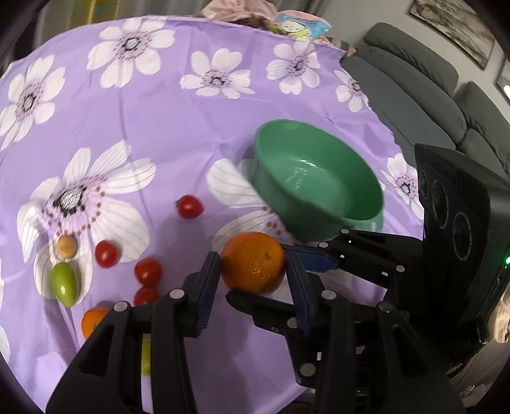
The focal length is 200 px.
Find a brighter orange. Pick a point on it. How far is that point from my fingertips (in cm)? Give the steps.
Where the fingertips would meet: at (255, 259), depth ~ 13.1 cm
Brighter orange: at (252, 256), depth ~ 11.2 cm
Ahead = object depth - fingertip depth = 11.2 - 13.1 = -1.9 cm
Right of the fingertips ~ -0.2 cm
Down from the fingertips ~ -0.7 cm
Straight-line distance = sqrt(ahead**2 + right**2 + down**2) = sqrt((-1.9)**2 + (-0.2)**2 + (-0.7)**2) = 2.0 cm
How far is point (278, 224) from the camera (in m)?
0.216
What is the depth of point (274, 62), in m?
0.552
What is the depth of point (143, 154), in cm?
25.6
